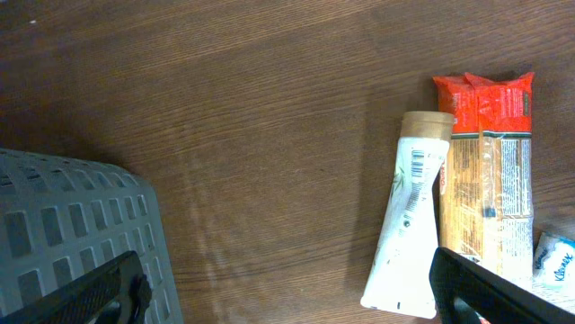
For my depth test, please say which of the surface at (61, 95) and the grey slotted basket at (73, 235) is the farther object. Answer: The surface at (61, 95)
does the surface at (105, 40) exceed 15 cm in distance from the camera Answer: Yep
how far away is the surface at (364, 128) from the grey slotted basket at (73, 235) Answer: 28.9 cm
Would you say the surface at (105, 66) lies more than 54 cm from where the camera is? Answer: Nope
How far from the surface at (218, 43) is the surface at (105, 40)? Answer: 15.3 cm
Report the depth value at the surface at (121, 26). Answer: 37.2 cm
